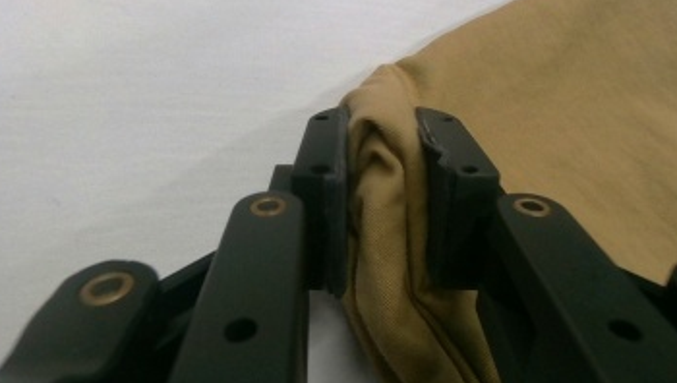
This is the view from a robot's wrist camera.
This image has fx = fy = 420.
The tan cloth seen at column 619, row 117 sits 4 in from the camera.
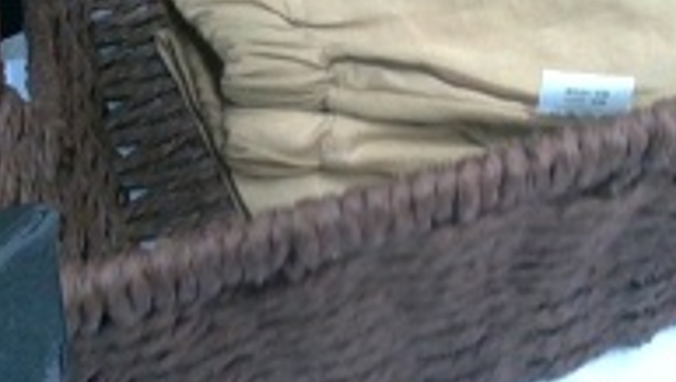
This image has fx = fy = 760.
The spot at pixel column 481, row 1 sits 11 in from the camera.
